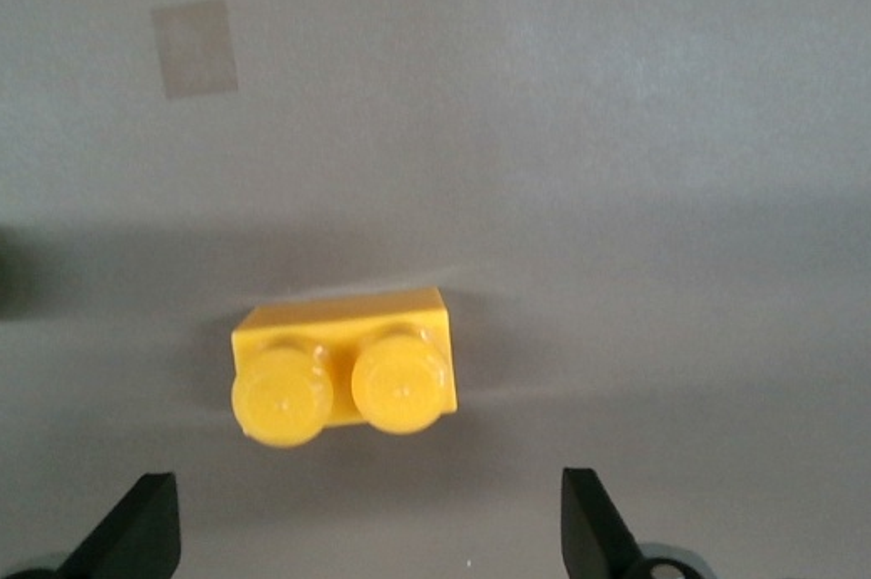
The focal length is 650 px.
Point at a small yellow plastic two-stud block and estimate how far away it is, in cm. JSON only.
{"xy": [369, 357], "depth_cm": 17.7}
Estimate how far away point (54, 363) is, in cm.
21.7
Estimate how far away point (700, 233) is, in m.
0.226
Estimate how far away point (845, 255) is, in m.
0.231
